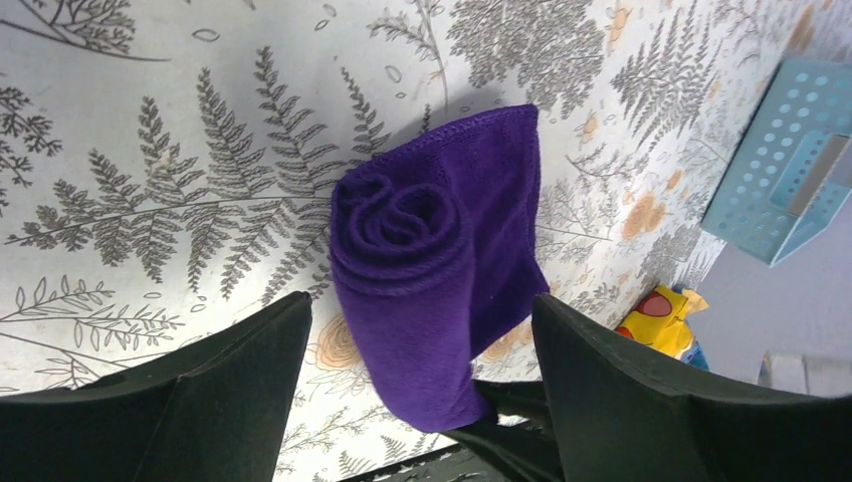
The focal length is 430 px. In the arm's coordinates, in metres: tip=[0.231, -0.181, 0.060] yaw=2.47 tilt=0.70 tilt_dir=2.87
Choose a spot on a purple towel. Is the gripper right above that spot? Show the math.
Purple towel: at (439, 280)
Spot straight below the gripper: (405, 288)
Offset right in the picture ≈ 0.013 m
Offset up in the picture ≈ 0.000 m
Picture right, in the arm's axes = (cos(yaw), sin(yaw)) = (cos(2.47), sin(2.47)) = (-0.783, 0.622)
Picture up, in the arm's axes = (-sin(yaw), cos(yaw)) = (-0.622, -0.783)
Move = offset right * picture right + offset up * picture up = 0.013 * (-0.783, 0.622) + 0.000 * (-0.622, -0.783) = (-0.010, 0.008) m
Target = tip + move = (0.231, -0.181) + (-0.010, 0.008) = (0.221, -0.173) m
Distance to move = sqrt((-0.010)^2 + 0.008^2) = 0.013 m
Lined up (within 0.02 m)? 0.013 < 0.02, so yes
